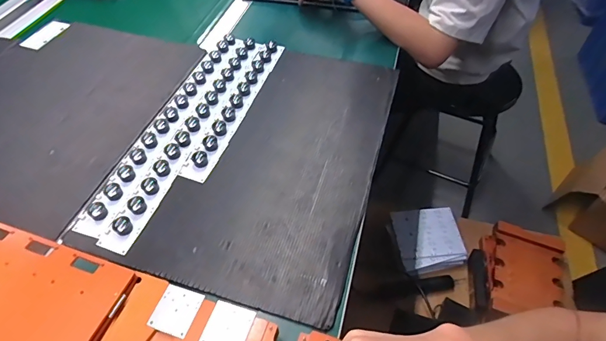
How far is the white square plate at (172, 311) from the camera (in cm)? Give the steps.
Opposite edges: (186, 289), (164, 332)
Actual size ≈ 5.3 cm
Apparent size = √((186 - 164)² + (332 - 289)²) = 48 px
Focal length ≈ 380 px
Depth = focal length · actual size / apparent size = 380 · 5.3 / 48 = 42.0 cm
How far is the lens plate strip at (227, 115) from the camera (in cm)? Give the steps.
Opposite edges: (256, 42), (178, 175)
Actual size ≈ 26.0 cm
Apparent size = √((256 - 178)² + (175 - 42)²) = 154 px
Depth = focal length · actual size / apparent size = 380 · 26.0 / 154 = 64.2 cm
